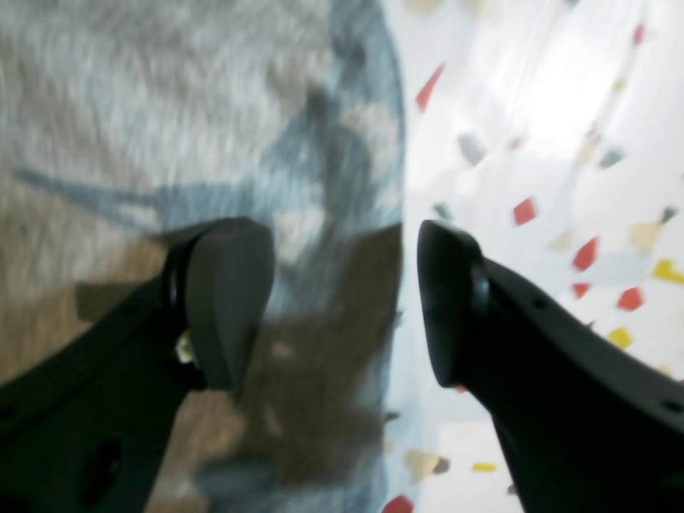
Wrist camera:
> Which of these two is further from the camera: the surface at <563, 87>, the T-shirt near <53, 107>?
The surface at <563, 87> lies farther out.
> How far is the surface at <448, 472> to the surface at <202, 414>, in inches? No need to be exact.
4 inches
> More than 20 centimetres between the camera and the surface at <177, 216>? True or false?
False.
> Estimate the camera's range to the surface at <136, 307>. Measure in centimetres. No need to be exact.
Somewhere near 8 centimetres.
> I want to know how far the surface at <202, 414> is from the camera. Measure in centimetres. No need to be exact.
Estimated at 13 centimetres.
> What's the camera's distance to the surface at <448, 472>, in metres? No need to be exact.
Around 0.15 metres.
